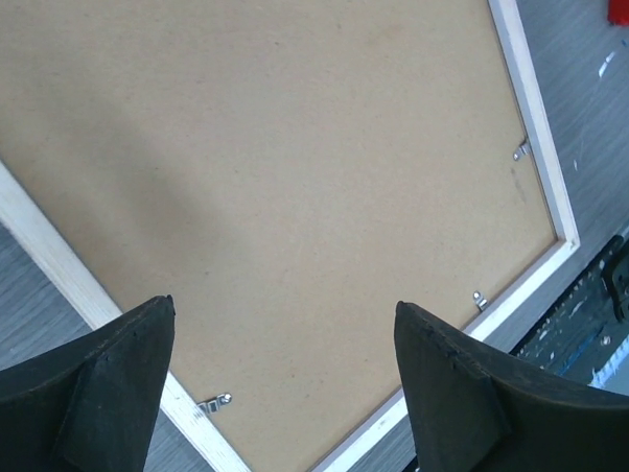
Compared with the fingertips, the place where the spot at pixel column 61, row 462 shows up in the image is lower.
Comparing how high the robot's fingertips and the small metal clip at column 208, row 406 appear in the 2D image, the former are higher.
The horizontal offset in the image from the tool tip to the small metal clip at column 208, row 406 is 4.6 centimeters left.
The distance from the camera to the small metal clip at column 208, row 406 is 26.5 centimeters.
